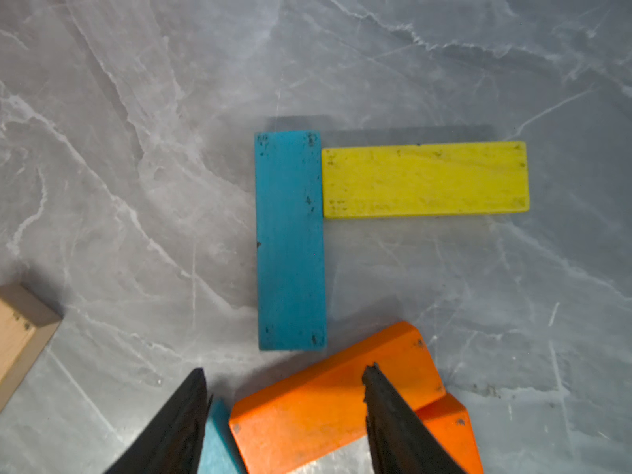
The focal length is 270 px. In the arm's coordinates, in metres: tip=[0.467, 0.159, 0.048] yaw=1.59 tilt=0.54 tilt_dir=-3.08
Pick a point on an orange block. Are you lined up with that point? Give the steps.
Orange block: at (325, 405)
Spot straight below the gripper: (290, 349)
Gap right in the picture ≈ 0.016 m
Gap up in the picture ≈ -0.018 m
Picture right, in the arm's axes = (cos(yaw), sin(yaw)) = (cos(1.59), sin(1.59)) = (-0.019, 1.000)
Picture up, in the arm's axes = (-sin(yaw), cos(yaw)) = (-1.000, -0.019)
Move = gap right × picture right + gap up × picture up = 0.016 × (-0.019, 1.000) + (-0.018) × (-1.000, -0.019) = (0.018, 0.016) m
Goal = tip + move = (0.467, 0.159) + (0.018, 0.016) = (0.485, 0.175) m
Length of the move = √(0.018² + 0.016²) = 0.024 m
Lined up (within 0.02 m)? 0.024 ≥ 0.02, so no
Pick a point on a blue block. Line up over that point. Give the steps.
Blue block: at (291, 241)
Spot straight below the gripper: (290, 349)
Gap right in the picture ≈ 0.001 m
Gap up in the picture ≈ 0.048 m
Picture right, in the arm's axes = (cos(yaw), sin(yaw)) = (cos(1.59), sin(1.59)) = (-0.019, 1.000)
Picture up, in the arm's axes = (-sin(yaw), cos(yaw)) = (-1.000, -0.019)
Move = gap right × picture right + gap up × picture up = 0.001 × (-0.019, 1.000) + 0.048 × (-1.000, -0.019) = (-0.048, 0.000) m
Goal = tip + move = (0.467, 0.159) + (-0.048, 0.000) = (0.419, 0.159) m
Length of the move = √((-0.048)² + 0.000²) = 0.048 m
Lined up before moving (within 0.02 m)? 0.048 ≥ 0.02, so no
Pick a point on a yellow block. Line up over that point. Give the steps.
Yellow block: at (424, 178)
Spot straight below the gripper: (290, 349)
Gap right in the picture ≈ 0.058 m
Gap up in the picture ≈ 0.074 m
Picture right, in the arm's axes = (cos(yaw), sin(yaw)) = (cos(1.59), sin(1.59)) = (-0.019, 1.000)
Picture up, in the arm's axes = (-sin(yaw), cos(yaw)) = (-1.000, -0.019)
Move = gap right × picture right + gap up × picture up = 0.058 × (-0.019, 1.000) + 0.074 × (-1.000, -0.019) = (-0.075, 0.057) m
Goal = tip + move = (0.467, 0.159) + (-0.075, 0.057) = (0.392, 0.216) m
Length of the move = √((-0.075)² + 0.057²) = 0.094 m
Lined up before moving (within 0.02 m)? 0.094 ≥ 0.02, so no
